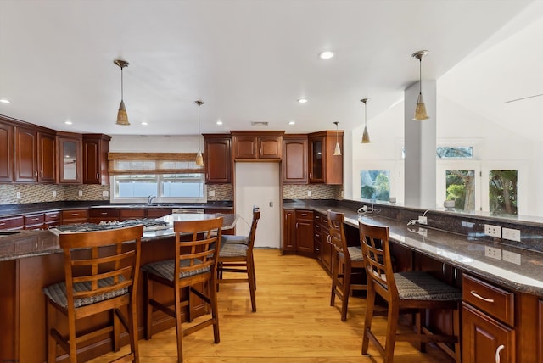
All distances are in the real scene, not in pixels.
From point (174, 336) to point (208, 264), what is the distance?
0.78 metres

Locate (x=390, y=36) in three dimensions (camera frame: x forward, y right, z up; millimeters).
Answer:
(1727, 811, 990)

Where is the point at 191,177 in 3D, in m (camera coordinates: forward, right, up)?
(5.32, -1.68, 0.08)

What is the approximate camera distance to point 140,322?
6.97 ft

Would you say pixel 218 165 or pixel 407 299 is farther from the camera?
pixel 218 165

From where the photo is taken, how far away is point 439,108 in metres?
5.05

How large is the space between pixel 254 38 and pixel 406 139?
1936mm

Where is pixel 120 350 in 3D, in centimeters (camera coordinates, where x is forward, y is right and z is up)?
(197, -117, -132)

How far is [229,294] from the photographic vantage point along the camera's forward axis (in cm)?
295

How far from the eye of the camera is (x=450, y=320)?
183 centimetres

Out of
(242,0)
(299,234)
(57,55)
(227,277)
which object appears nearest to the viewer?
(242,0)

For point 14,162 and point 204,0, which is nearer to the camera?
point 204,0

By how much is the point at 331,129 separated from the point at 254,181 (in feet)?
5.87

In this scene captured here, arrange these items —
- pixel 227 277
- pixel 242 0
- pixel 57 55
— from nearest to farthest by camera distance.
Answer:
pixel 242 0 → pixel 57 55 → pixel 227 277

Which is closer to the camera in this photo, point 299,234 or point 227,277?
point 227,277

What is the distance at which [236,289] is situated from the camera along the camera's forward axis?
3.09 metres

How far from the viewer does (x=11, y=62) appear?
204 centimetres

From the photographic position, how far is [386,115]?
498 cm

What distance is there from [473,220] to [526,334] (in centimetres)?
105

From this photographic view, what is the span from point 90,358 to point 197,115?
293 cm

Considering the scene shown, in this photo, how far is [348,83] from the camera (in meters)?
2.56

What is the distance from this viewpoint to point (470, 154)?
16.4 feet

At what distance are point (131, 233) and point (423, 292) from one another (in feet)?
6.12
